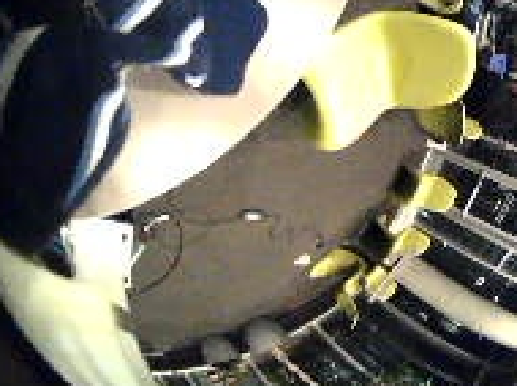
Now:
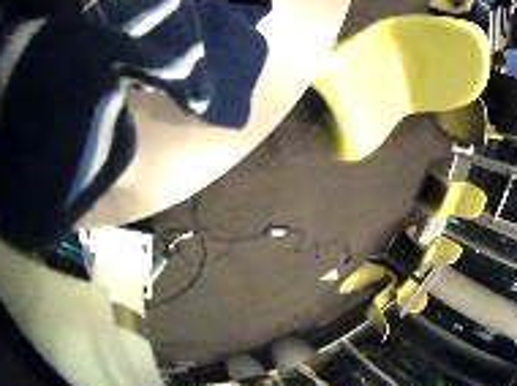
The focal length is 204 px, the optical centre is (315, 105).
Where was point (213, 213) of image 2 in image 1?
[190, 195]
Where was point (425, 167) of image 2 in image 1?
[400, 159]
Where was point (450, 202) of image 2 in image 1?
[421, 194]
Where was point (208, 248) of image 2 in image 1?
[183, 231]
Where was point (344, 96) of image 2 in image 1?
[329, 86]
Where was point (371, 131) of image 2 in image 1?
[352, 122]
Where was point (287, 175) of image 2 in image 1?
[264, 159]
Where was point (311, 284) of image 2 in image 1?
[284, 267]
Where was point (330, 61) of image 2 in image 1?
[319, 49]
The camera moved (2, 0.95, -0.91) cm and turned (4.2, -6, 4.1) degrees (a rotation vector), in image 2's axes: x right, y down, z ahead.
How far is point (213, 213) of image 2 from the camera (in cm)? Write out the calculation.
Match in image 1: (190, 195)
Lens distortion: too large to triangulate
Depth by eye ≈ 97.5 cm
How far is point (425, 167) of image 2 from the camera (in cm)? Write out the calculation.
Match in image 1: (400, 159)
Lens distortion: too large to triangulate
Depth by eye ≈ 230.6 cm
